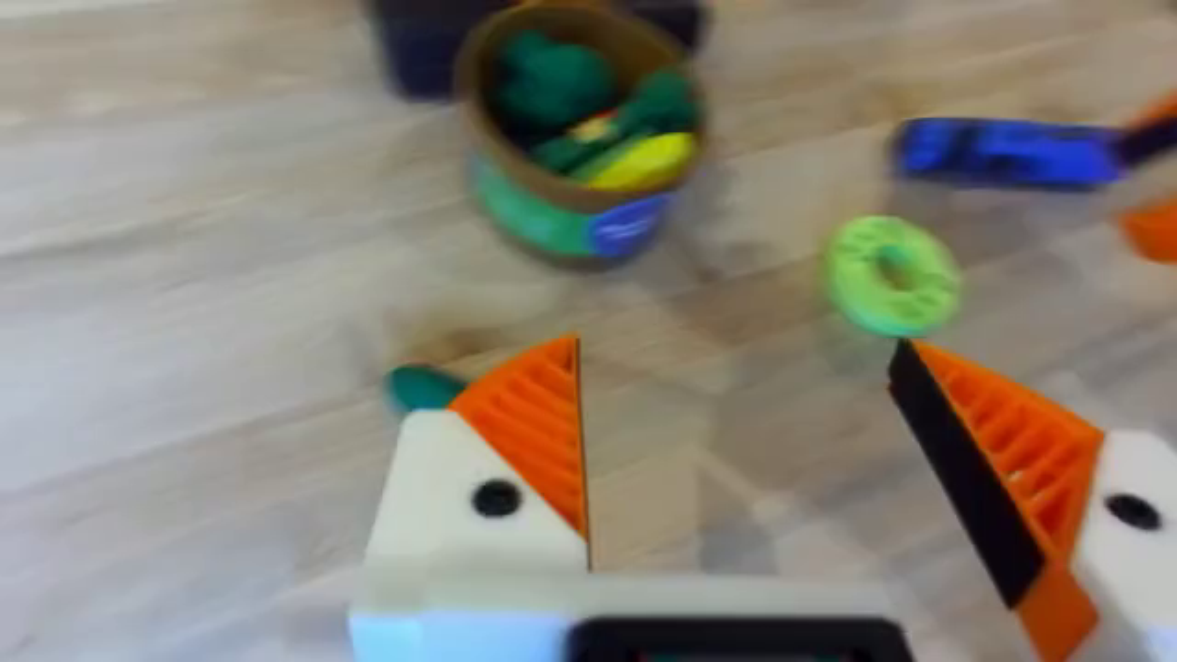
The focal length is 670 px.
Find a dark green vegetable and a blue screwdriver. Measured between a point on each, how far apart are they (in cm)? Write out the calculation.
Dark green vegetable: at (423, 385), depth ~ 35.2 cm
Blue screwdriver: at (1003, 151), depth ~ 50.4 cm
Gap across the image ~ 43.3 cm
Depth gap = 50.4 - 35.2 = 15.2 cm
Total distance = sqrt(gap across the image**2 + depth gap**2) = sqrt(43.3**2 + 15.2**2) = 45.9 cm
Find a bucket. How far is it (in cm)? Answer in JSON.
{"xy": [572, 157], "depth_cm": 37.7}
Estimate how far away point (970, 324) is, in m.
0.47
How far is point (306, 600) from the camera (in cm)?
32.7
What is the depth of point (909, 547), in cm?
39.4
